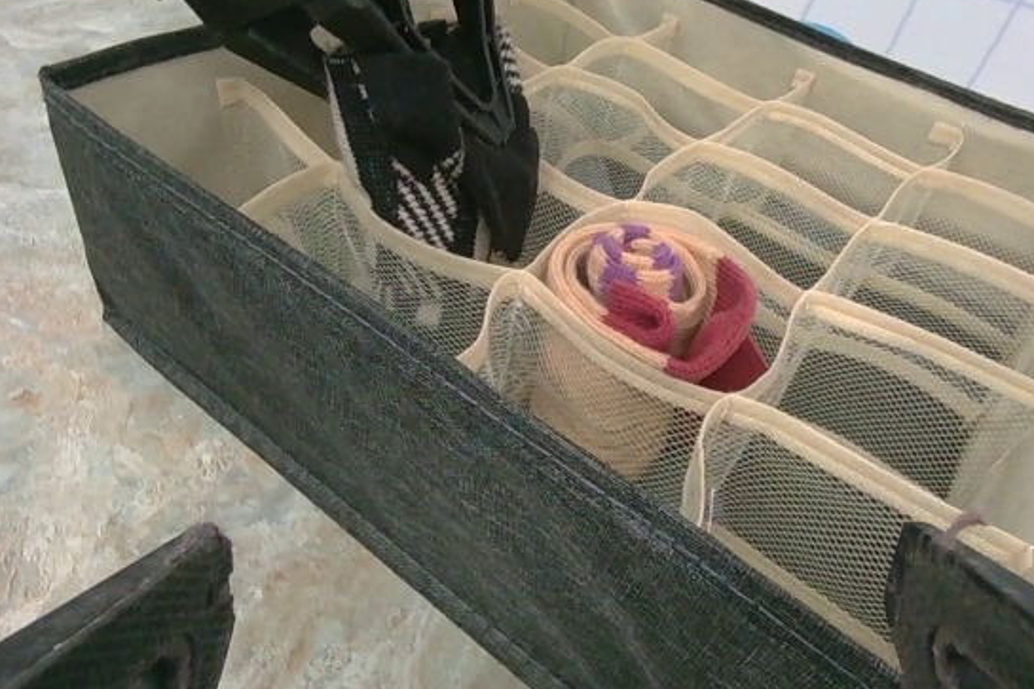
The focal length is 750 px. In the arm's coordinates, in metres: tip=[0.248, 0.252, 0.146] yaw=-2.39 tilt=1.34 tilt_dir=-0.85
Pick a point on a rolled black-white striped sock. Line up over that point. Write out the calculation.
Rolled black-white striped sock: pixel (401, 152)
Where the gripper would land: below the image
Gap right in the image ≈ -0.044 m
Gap up in the image ≈ 0.148 m
Image right, in the arm's axes = (cos(yaw), sin(yaw)) = (cos(-2.39), sin(-2.39)) = (-0.731, -0.683)
Image up, in the arm's axes = (-sin(yaw), cos(yaw)) = (0.683, -0.731)
Move = gap right * image right + gap up * image up = -0.044 * (-0.731, -0.683) + 0.148 * (0.683, -0.731) = (0.133, -0.078) m
Target = tip + move = (0.248, 0.252) + (0.133, -0.078) = (0.381, 0.174) m
Length of the move = sqrt(0.133^2 + (-0.078)^2) = 0.154 m
Lined up before moving (within 0.02 m)? 0.154 >= 0.02, so no
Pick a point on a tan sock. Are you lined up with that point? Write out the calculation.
Tan sock: pixel (661, 302)
Where the gripper would land: below the image
Gap right in the image ≈ 0.037 m
Gap up in the image ≈ 0.112 m
Image right, in the arm's axes = (cos(yaw), sin(yaw)) = (cos(-2.39), sin(-2.39)) = (-0.731, -0.683)
Image up, in the arm's axes = (-sin(yaw), cos(yaw)) = (0.683, -0.731)
Move = gap right * image right + gap up * image up = 0.037 * (-0.731, -0.683) + 0.112 * (0.683, -0.731) = (0.049, -0.107) m
Target = tip + move = (0.248, 0.252) + (0.049, -0.107) = (0.297, 0.145) m
Length of the move = sqrt(0.049^2 + (-0.107)^2) = 0.118 m
Lined up (within 0.02 m)? 0.118 >= 0.02, so no
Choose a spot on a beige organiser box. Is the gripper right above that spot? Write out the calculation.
Beige organiser box: pixel (499, 505)
Where the gripper would land: below the image
Gap right in the image ≈ -0.005 m
Gap up in the image ≈ 0.055 m
Image right, in the arm's axes = (cos(yaw), sin(yaw)) = (cos(-2.39), sin(-2.39)) = (-0.731, -0.683)
Image up, in the arm's axes = (-sin(yaw), cos(yaw)) = (0.683, -0.731)
Move = gap right * image right + gap up * image up = -0.005 * (-0.731, -0.683) + 0.055 * (0.683, -0.731) = (0.041, -0.037) m
Target = tip + move = (0.248, 0.252) + (0.041, -0.037) = (0.289, 0.215) m
Length of the move = sqrt(0.041^2 + (-0.037)^2) = 0.055 m
Lined up (within 0.02 m)? 0.055 >= 0.02, so no
